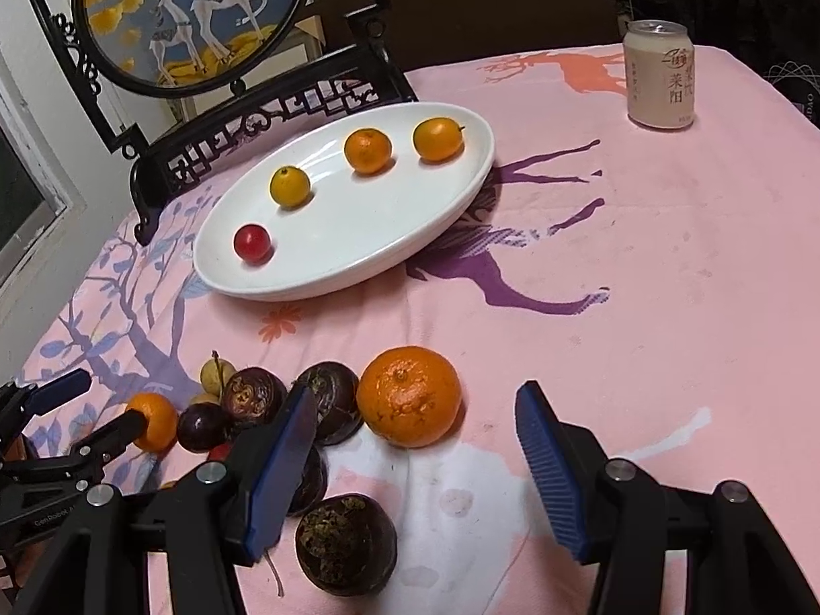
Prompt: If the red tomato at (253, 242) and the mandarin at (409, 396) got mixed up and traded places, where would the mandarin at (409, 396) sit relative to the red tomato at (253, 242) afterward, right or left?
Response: Left.

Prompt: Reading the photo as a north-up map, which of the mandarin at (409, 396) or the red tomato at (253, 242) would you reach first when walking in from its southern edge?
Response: The mandarin.

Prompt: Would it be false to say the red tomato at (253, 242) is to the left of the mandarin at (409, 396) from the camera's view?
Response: No.

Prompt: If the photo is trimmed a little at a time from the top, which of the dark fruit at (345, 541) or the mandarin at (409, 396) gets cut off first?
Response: The mandarin.

